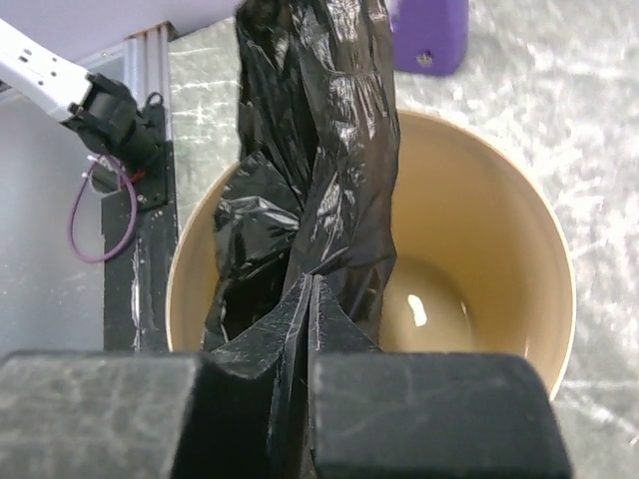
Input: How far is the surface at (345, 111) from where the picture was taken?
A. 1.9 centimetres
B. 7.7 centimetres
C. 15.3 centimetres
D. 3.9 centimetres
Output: C
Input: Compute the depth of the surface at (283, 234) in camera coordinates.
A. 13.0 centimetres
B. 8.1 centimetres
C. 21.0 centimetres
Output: C
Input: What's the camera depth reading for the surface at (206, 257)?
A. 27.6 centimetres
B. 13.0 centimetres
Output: A
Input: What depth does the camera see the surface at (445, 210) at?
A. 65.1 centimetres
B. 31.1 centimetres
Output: B
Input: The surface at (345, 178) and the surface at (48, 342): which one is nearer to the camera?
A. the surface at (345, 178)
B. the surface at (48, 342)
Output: A
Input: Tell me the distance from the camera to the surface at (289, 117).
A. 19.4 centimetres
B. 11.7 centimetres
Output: A
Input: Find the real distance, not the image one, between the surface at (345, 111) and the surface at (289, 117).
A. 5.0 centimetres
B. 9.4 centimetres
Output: A
